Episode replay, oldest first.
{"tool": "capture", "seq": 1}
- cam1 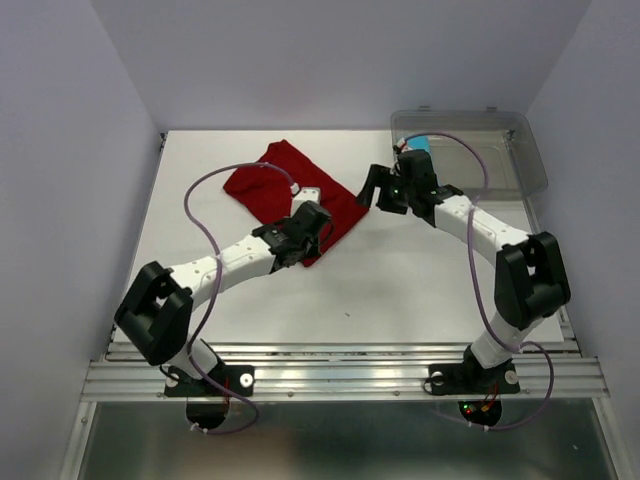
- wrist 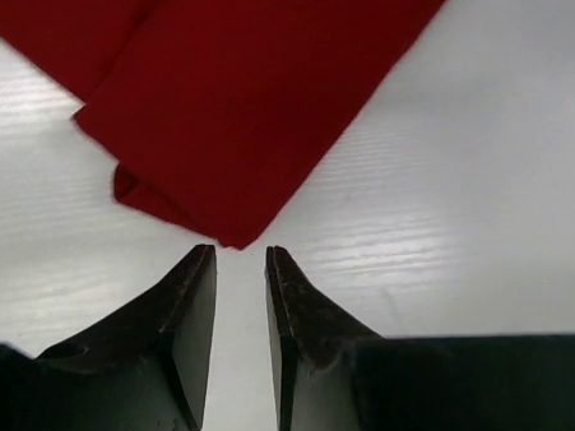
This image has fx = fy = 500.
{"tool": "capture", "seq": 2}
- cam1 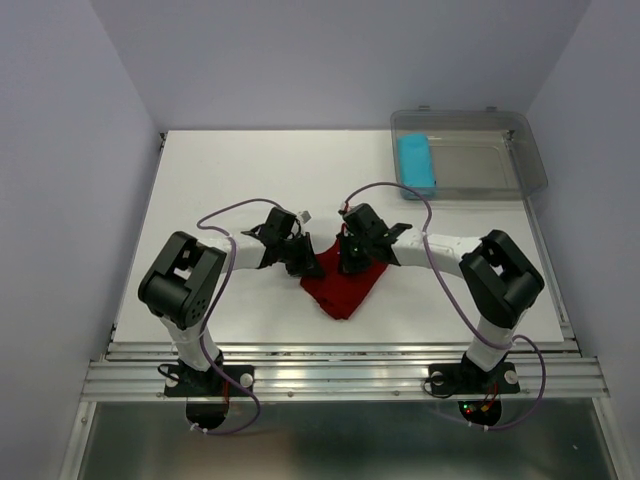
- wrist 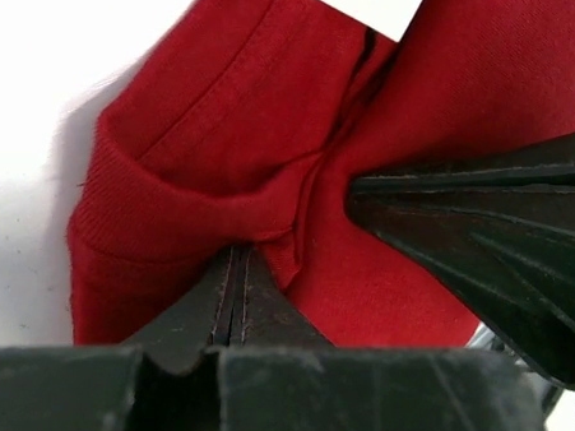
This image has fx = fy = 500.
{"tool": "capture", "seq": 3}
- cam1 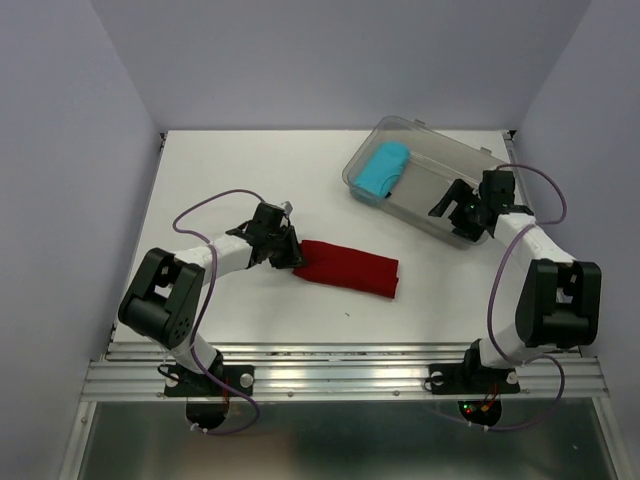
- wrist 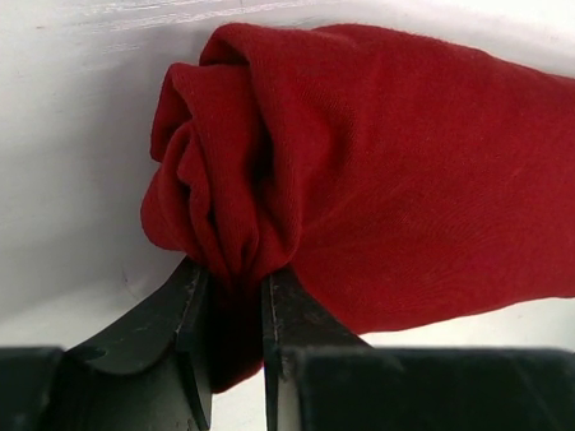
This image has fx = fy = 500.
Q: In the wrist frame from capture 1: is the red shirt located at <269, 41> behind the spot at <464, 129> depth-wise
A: No.
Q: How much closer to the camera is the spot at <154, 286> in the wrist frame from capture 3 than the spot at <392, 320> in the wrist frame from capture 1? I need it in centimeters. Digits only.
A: 9.9
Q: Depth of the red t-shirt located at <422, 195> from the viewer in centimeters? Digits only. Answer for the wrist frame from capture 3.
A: 14.8
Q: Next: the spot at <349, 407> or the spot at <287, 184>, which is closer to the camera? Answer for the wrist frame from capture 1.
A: spot at <349, 407>
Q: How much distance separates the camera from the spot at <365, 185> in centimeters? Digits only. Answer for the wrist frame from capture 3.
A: 13.4
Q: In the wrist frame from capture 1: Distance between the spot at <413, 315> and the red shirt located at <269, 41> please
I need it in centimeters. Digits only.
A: 15.1
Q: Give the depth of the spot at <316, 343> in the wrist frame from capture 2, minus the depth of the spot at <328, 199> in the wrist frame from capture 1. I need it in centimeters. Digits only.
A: -16.1
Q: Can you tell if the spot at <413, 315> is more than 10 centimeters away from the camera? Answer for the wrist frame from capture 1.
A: Yes.
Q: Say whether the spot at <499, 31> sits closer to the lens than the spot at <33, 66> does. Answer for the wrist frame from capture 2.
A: No.
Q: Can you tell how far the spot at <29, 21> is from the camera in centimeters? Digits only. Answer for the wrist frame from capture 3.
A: 10.7
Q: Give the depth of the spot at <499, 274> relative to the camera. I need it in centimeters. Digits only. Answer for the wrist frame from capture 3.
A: 18.7
